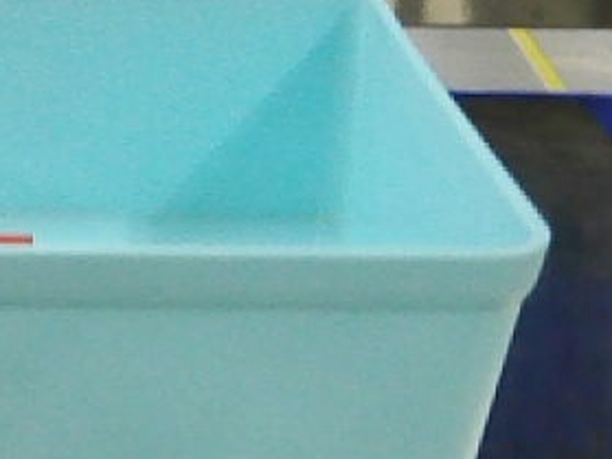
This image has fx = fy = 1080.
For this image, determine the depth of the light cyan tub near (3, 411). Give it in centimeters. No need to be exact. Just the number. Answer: 26
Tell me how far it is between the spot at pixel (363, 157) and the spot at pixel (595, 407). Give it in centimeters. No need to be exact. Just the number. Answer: 13
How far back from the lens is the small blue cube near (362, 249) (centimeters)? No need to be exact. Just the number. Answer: small blue cube not visible
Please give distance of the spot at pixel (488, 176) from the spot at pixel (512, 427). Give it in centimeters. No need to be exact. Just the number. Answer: 11
